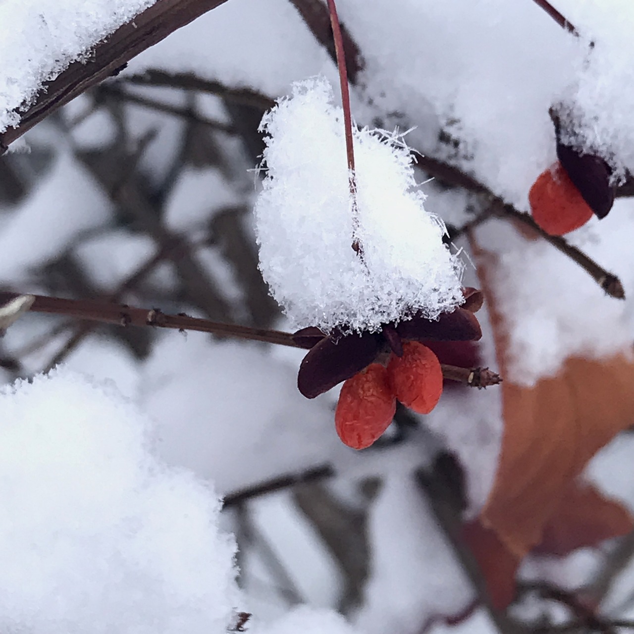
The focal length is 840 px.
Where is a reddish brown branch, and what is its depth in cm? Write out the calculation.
Pixel: (572, 253)
Endpoints: (504, 205), (624, 293)
Span in pixels = √((624 − 504)² + (293 − 205)²) = 149 px
Real span ≈ 1.4 cm
Depth = focal length × real span ÷ span in pixels = 840 × 1.4 ÷ 149 = 7.9 cm
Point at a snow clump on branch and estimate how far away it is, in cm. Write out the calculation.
Pixel: (330, 223)
Endpoints: (282, 99), (398, 320)
Span in pixels = √((398 − 282)² + (320 − 99)²) = 250 px
Real span ≈ 1.8 cm
Depth = focal length × real span ÷ span in pixels = 840 × 1.8 ÷ 250 = 6.0 cm
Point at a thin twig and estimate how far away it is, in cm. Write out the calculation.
Pixel: (201, 326)
Endpoints: (0, 292), (498, 376)
Span in pixels = √((498 − 0)² + (376 − 292)²) = 505 px
Real span ≈ 4.6 cm
Depth = focal length × real span ÷ span in pixels = 840 × 4.6 ÷ 505 = 7.7 cm
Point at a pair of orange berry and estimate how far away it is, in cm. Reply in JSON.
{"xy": [384, 393], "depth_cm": 6.4}
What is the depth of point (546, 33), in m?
0.07
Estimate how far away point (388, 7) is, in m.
0.07
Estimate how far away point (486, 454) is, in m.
0.08
